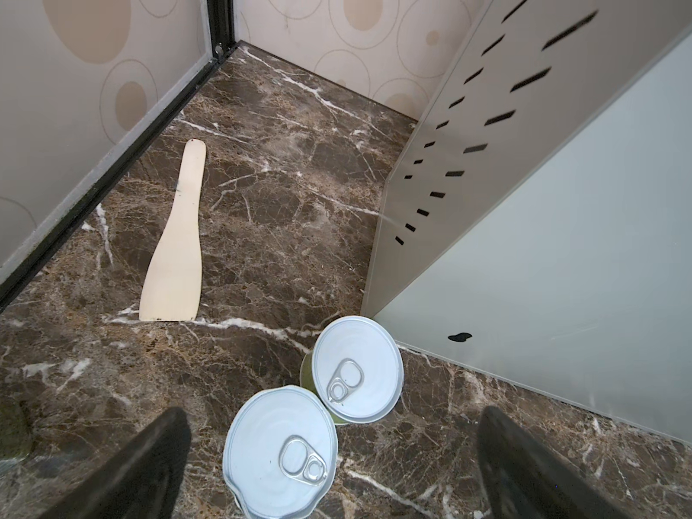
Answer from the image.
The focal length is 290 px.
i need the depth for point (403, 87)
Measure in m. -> 0.497m from the camera.
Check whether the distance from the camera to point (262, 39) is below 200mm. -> No
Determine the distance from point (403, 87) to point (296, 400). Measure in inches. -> ~19.1in
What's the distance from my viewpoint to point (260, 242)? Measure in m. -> The depth is 0.317m.
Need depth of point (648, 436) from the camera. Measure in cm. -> Somewhere near 35.2cm.
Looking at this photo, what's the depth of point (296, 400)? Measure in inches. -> That's 8.0in.
